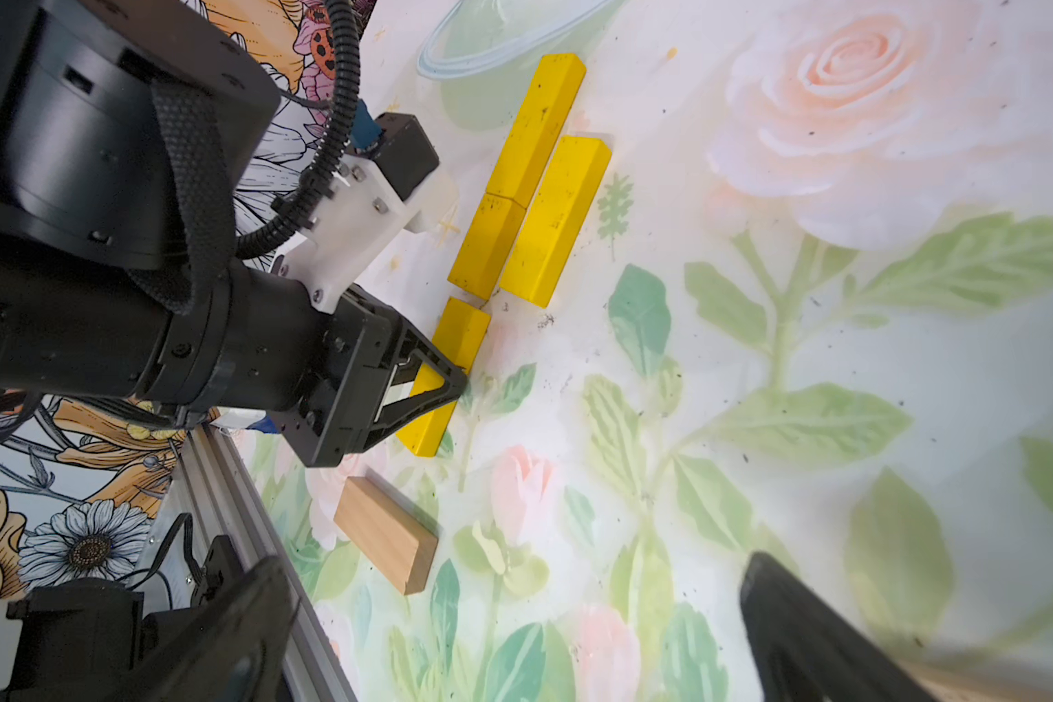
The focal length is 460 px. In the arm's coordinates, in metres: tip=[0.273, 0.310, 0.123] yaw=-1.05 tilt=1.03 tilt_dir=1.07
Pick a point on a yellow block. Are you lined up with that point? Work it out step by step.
Yellow block: pixel (573, 176)
Spot straight below the gripper: (715, 538)
Gap right in the image ≈ -0.048 m
Gap up in the image ≈ 0.168 m
Image right, in the arm's axes = (cos(yaw), sin(yaw)) = (cos(-1.05), sin(-1.05)) = (0.498, -0.867)
Image up, in the arm's axes = (-sin(yaw), cos(yaw)) = (0.867, 0.498)
Move = gap right × image right + gap up × image up = -0.048 × (0.498, -0.867) + 0.168 × (0.867, 0.498) = (0.122, 0.125) m
New position = tip + move = (0.273, 0.310) + (0.122, 0.125) = (0.395, 0.435) m
Distance to move = √(0.122² + 0.125²) = 0.175 m
Lined up (within 0.02 m)? 0.175 ≥ 0.02, so no
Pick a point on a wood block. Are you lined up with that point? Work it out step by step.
Wood block: pixel (385, 531)
Spot straight below the gripper: (715, 538)
Gap right in the image ≈ -0.193 m
Gap up in the image ≈ -0.006 m
Image right, in the arm's axes = (cos(yaw), sin(yaw)) = (cos(-1.05), sin(-1.05)) = (0.498, -0.867)
Image up, in the arm's axes = (-sin(yaw), cos(yaw)) = (0.867, 0.498)
Move = gap right × image right + gap up × image up = -0.193 × (0.498, -0.867) + (-0.006) × (0.867, 0.498) = (-0.101, 0.164) m
New position = tip + move = (0.273, 0.310) + (-0.101, 0.164) = (0.172, 0.474) m
Distance to move = √((-0.101)² + 0.164²) = 0.193 m
Lined up (within 0.02 m)? 0.193 ≥ 0.02, so no
